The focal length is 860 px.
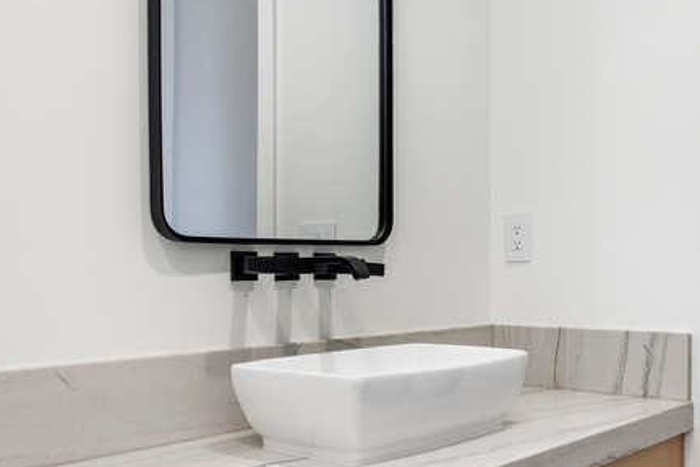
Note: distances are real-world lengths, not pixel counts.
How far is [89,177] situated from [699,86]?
44.3 inches

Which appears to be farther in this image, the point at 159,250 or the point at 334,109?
the point at 334,109

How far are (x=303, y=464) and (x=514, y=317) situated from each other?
2.79 feet

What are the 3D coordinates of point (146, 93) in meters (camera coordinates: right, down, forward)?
(-0.30, -0.22, 1.42)

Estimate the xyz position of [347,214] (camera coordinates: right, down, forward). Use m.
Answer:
(0.00, -0.04, 1.71)

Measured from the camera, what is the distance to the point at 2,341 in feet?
4.12

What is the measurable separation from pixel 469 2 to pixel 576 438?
1074 millimetres

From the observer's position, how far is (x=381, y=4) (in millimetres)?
1783

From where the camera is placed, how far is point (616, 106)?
1.76 meters

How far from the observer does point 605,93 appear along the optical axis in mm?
1784

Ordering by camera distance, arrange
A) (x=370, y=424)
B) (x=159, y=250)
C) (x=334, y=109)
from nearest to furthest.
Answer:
(x=370, y=424), (x=159, y=250), (x=334, y=109)

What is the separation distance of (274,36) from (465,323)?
75 centimetres

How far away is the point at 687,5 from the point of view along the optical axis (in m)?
1.66

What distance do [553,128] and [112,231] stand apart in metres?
0.98

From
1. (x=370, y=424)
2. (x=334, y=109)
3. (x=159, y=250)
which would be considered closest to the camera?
(x=370, y=424)

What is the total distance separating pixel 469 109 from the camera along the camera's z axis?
6.44 ft

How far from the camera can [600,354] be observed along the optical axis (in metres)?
1.77

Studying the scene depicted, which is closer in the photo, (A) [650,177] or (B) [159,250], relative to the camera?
(B) [159,250]

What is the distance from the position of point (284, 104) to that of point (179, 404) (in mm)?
559

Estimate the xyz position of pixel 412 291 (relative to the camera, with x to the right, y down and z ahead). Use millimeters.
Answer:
(139, 123, 1829)

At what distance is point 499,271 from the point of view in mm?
1984

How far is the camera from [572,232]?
6.03ft

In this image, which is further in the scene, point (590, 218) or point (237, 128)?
point (590, 218)
